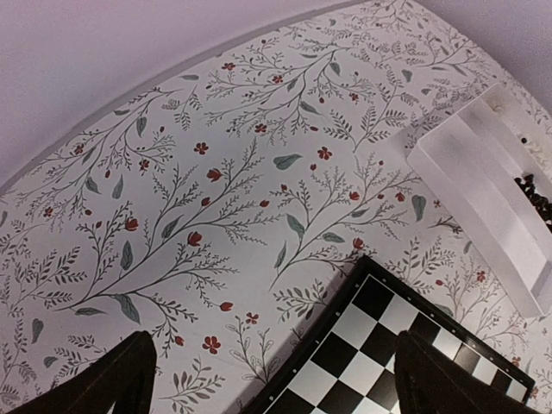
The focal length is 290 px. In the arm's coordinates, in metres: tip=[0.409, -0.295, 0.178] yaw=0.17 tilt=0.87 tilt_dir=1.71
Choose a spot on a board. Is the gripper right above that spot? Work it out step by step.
Board: pixel (338, 371)
Going straight down, the gripper lands at: (267, 338)
Offset right in the picture ~ 0.061 m
Offset up in the picture ~ -0.032 m
Picture right, in the arm's axes = (cos(yaw), sin(yaw)) = (cos(0.17), sin(0.17)) = (0.986, 0.169)
Picture up, in the arm's axes = (-sin(yaw), cos(yaw)) = (-0.169, 0.986)
Move = offset right * picture right + offset up * picture up = 0.061 * (0.986, 0.169) + (-0.032) * (-0.169, 0.986) = (0.066, -0.021) m
Goal = tip + move = (0.409, -0.295) + (0.066, -0.021) = (0.475, -0.316) m
Distance to move = sqrt(0.066**2 + (-0.021)**2) = 0.069 m
Lined up (within 0.02 m)? 0.069 >= 0.02, so no
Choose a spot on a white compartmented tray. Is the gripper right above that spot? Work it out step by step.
White compartmented tray: pixel (468, 159)
Going straight down, the gripper lands at: (267, 338)
Offset right in the picture ~ 0.267 m
Offset up in the picture ~ 0.200 m
Picture right, in the arm's axes = (cos(yaw), sin(yaw)) = (cos(0.17), sin(0.17)) = (0.986, 0.169)
Picture up, in the arm's axes = (-sin(yaw), cos(yaw)) = (-0.169, 0.986)
Move = offset right * picture right + offset up * picture up = 0.267 * (0.986, 0.169) + 0.200 * (-0.169, 0.986) = (0.229, 0.242) m
Goal = tip + move = (0.409, -0.295) + (0.229, 0.242) = (0.638, -0.053) m
Distance to move = sqrt(0.229**2 + 0.242**2) = 0.333 m
Lined up (within 0.02 m)? 0.333 >= 0.02, so no
